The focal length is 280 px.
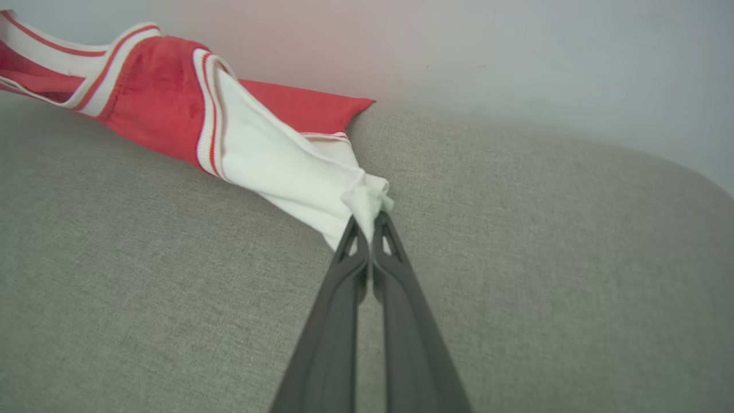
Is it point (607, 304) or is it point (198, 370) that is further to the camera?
point (607, 304)

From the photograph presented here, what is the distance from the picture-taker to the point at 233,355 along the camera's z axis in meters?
0.155

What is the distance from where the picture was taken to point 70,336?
15.7cm

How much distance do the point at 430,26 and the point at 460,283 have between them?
1.044 ft

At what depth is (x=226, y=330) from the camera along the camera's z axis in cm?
16.1

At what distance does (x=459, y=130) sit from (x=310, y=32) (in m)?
0.258

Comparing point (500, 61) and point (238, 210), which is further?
point (500, 61)

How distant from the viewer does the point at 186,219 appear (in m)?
0.202

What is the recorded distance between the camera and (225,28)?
40.6 centimetres

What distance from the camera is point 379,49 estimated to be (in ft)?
1.248

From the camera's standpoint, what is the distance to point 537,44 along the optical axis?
332 mm

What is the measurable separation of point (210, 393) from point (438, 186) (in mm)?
201

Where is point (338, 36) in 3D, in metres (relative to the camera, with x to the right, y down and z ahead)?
(-0.037, -0.230, 0.380)

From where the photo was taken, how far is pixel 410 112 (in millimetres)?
298

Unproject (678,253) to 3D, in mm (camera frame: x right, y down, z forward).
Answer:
(242, 37, 205)

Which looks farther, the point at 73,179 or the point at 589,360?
the point at 73,179

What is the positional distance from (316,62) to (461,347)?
0.413 meters

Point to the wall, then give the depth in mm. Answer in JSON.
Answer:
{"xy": [515, 58], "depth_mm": 349}
